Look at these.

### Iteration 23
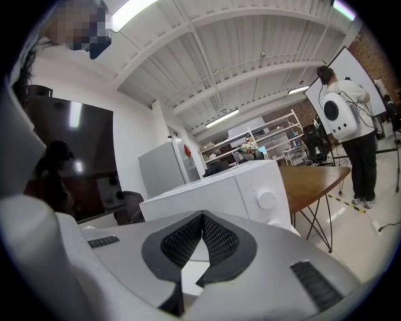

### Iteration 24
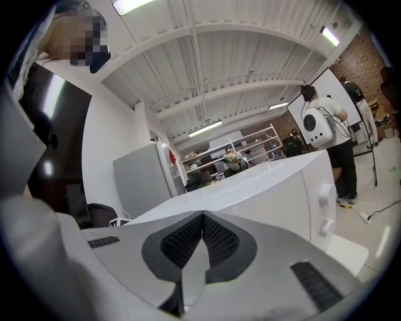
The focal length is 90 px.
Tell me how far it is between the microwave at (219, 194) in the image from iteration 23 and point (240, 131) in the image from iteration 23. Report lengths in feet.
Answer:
14.0 feet
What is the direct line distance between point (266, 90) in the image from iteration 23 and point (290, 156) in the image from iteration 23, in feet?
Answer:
8.0 feet
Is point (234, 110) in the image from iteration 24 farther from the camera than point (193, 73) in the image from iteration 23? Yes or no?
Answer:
Yes
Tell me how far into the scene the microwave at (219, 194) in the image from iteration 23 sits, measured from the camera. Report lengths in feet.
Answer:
0.7 feet
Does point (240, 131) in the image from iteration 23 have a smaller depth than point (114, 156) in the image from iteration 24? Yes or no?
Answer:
No
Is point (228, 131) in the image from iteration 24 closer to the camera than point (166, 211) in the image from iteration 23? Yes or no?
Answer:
No
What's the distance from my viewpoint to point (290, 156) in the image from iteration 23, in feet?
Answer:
7.4 feet
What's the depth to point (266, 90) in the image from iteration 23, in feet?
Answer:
8.2 feet
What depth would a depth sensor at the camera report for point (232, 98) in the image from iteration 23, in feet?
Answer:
8.6 feet
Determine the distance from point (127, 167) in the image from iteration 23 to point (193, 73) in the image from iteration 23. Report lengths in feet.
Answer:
6.7 feet
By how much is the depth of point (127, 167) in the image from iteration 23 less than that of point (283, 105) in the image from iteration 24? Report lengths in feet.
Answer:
6.1 feet
